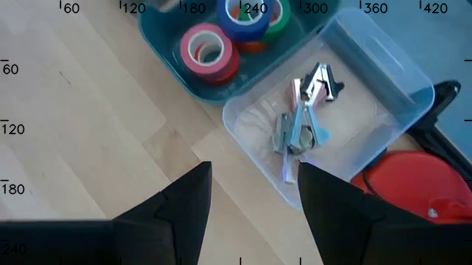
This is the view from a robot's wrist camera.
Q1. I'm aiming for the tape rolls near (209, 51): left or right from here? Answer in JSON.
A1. {"result": "left"}

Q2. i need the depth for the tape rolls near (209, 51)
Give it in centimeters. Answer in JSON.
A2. {"result_cm": 32}

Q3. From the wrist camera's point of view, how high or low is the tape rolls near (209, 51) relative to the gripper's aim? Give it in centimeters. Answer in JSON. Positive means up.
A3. {"up_cm": 4}

